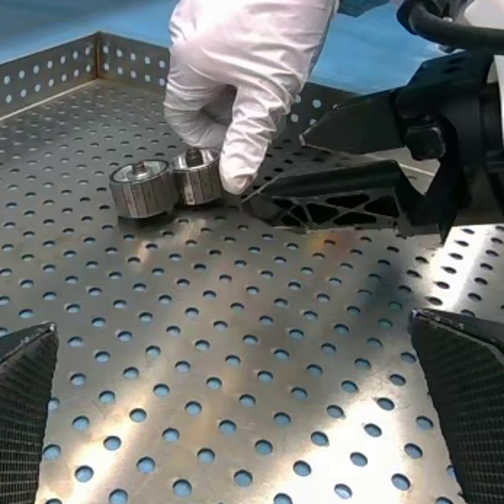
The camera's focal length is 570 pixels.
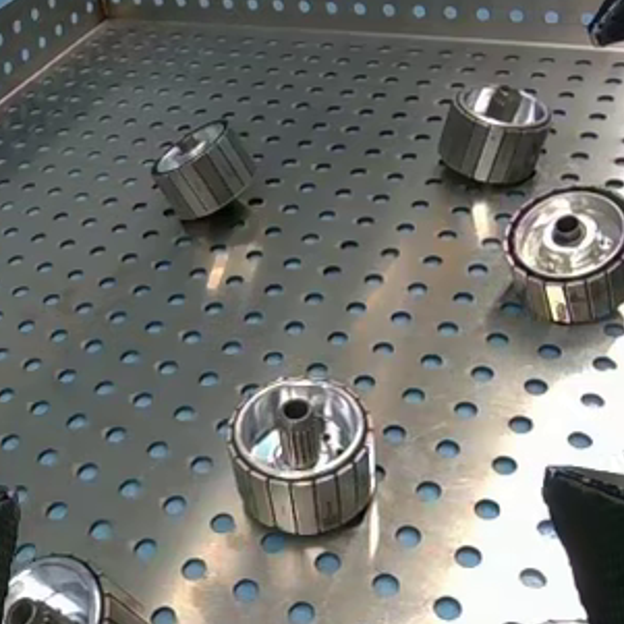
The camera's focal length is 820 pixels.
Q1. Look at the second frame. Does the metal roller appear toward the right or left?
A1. Right.

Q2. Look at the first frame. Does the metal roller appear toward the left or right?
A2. Left.

